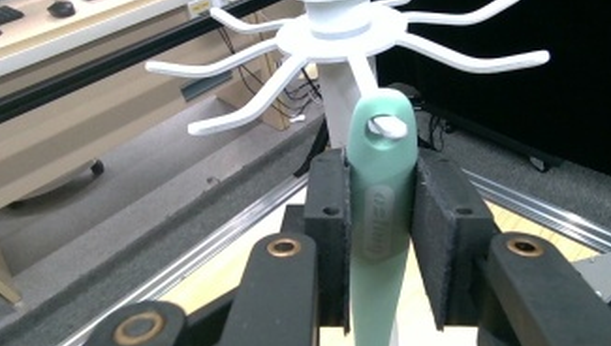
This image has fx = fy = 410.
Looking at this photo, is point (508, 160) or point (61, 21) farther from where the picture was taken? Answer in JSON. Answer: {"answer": "point (508, 160)"}
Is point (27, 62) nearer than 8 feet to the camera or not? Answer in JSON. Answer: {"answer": true}
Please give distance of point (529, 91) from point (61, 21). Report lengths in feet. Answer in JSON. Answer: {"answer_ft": 4.7}
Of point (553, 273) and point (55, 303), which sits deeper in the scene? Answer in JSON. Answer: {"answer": "point (55, 303)"}
